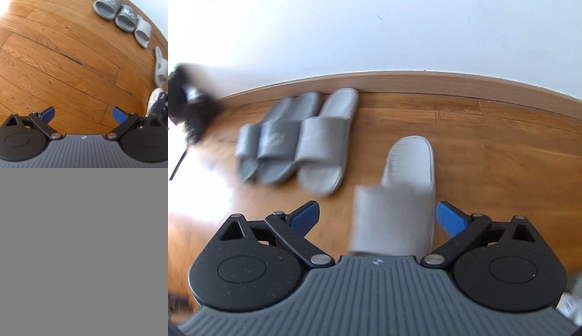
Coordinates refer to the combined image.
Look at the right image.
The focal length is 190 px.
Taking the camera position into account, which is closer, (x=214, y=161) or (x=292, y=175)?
(x=292, y=175)

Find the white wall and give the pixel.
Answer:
(375,34)

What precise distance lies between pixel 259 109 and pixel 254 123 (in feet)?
0.210

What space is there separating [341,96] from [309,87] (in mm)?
127

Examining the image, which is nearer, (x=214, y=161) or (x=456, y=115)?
(x=456, y=115)

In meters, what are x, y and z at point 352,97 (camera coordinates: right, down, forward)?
(-0.053, -0.135, 0.403)

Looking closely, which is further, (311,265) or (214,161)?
(214,161)

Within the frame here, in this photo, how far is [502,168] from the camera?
10.26 inches

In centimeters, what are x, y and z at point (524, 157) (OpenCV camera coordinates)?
(25.0, -0.4, 25.6)

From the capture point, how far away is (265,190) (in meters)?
0.372

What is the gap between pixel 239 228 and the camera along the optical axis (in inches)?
2.85

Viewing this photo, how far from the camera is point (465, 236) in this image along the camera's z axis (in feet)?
0.229

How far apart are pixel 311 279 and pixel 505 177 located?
304mm

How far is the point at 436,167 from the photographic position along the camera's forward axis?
297 millimetres

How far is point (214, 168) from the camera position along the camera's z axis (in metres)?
0.497

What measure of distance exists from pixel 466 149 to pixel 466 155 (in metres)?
0.012

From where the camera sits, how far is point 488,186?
0.256m

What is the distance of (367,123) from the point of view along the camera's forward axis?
38.3cm
